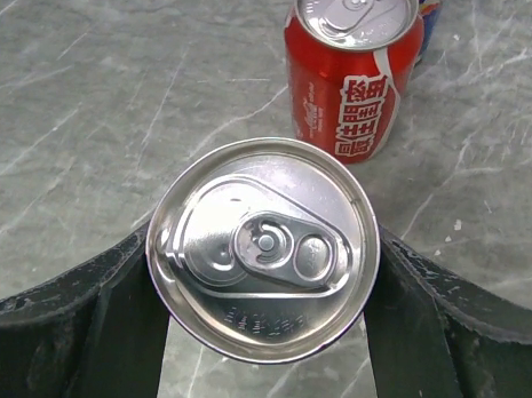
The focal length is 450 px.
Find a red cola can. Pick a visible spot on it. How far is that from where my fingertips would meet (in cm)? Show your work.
Where the fingertips would meet: pixel (278, 230), depth: about 14.9 cm
Red cola can: pixel (352, 33), depth: about 18.9 cm
Ahead = object depth - fingertip depth = 18.9 - 14.9 = 4.0 cm
Right of the fingertips: about 3.2 cm
Down from the fingertips: about -7.8 cm
Straight-line distance = sqrt(ahead^2 + right^2 + down^2) = sqrt(4.0^2 + 3.2^2 + (-7.8)^2) = 9.3 cm
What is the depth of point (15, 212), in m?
0.297
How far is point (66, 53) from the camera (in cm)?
34.4
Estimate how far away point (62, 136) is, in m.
0.315
